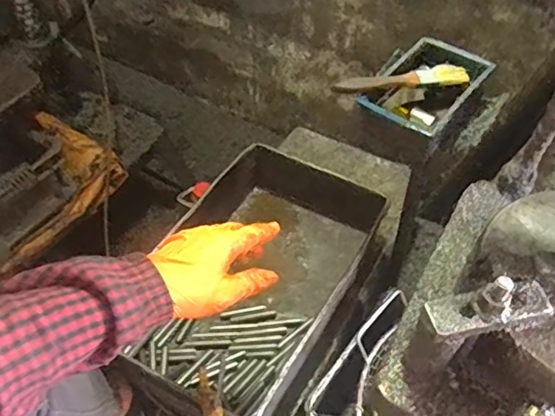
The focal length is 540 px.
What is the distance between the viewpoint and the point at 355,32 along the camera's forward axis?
1.53 metres

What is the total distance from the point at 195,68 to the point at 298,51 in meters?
0.48

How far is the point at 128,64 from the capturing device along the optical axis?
212.9cm

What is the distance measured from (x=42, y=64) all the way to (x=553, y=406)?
3.886ft

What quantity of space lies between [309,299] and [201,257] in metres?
0.43

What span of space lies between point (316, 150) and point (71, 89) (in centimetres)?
63.5

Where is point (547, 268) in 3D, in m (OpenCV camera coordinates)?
(0.207, 0.046, 0.416)

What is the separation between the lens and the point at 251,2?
5.574 feet

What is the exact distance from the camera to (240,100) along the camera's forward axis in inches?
77.75

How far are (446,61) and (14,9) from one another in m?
0.89

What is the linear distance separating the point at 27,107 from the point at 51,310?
0.80m

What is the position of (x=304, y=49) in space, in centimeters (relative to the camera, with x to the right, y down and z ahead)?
(8.4, -49.2, 168.8)

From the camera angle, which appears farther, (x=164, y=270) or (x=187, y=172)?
(x=187, y=172)

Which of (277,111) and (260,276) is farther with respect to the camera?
(277,111)

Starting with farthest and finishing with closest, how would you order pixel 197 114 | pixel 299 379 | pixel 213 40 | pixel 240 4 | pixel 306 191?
pixel 197 114, pixel 213 40, pixel 240 4, pixel 306 191, pixel 299 379

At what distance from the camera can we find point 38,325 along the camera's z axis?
443 millimetres

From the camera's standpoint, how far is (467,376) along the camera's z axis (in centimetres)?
45.7

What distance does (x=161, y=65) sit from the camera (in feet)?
6.85

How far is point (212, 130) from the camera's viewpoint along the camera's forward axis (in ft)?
6.79

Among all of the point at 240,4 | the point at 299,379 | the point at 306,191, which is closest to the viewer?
the point at 299,379

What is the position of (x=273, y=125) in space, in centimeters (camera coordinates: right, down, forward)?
(-1.5, -29.5, 195.2)

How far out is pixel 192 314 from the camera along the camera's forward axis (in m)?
0.51
